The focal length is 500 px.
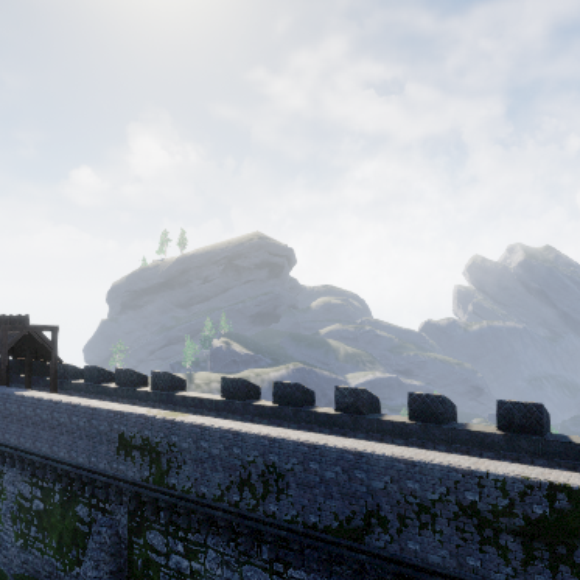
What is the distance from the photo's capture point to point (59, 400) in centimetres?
2257

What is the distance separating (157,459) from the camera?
18.3 metres

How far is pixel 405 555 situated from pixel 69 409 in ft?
51.9

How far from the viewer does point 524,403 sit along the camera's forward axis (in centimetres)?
1472

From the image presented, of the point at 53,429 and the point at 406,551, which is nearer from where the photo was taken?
the point at 406,551

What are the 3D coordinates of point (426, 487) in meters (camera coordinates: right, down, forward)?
(3.41, 4.92, 12.09)

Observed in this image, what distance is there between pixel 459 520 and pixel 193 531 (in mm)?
10104

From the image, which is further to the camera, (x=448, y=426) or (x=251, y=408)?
(x=251, y=408)

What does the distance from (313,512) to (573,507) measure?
6.82 m

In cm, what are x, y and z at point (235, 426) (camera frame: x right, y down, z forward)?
(-175, 456, 1643)

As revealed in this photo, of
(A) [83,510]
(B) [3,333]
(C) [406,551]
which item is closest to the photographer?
(C) [406,551]

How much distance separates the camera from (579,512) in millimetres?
10069

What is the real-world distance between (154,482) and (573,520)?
13.8 meters

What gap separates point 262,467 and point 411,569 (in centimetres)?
516

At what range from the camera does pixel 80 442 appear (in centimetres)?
2137

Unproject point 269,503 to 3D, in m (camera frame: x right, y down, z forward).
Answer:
(-0.57, 6.51, 15.06)

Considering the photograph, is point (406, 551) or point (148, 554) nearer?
point (406, 551)

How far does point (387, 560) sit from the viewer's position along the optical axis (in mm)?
12714

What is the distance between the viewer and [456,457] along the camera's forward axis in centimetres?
1233

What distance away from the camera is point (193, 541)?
17.7m

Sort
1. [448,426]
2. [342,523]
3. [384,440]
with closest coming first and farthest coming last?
[342,523]
[448,426]
[384,440]

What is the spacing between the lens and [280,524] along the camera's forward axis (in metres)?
14.7

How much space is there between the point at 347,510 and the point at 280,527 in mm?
2566
